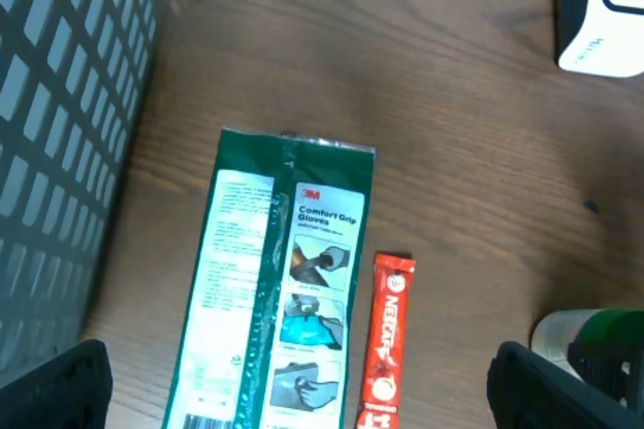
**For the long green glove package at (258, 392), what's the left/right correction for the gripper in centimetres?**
The side offset from the fingertips to the long green glove package at (258, 392) works out to 2.9 centimetres to the left.

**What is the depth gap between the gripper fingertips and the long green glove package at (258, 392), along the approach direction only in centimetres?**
The forward offset of the long green glove package at (258, 392) from the gripper's fingertips along the gripper's axis is 17.4 centimetres.

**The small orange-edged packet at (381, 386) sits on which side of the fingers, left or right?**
Relative to the end effector, the small orange-edged packet at (381, 386) falls on the right.

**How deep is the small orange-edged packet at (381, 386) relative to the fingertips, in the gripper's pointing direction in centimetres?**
Depth-wise, along the approach, the small orange-edged packet at (381, 386) lies in front of the fingers by 18.5 centimetres.

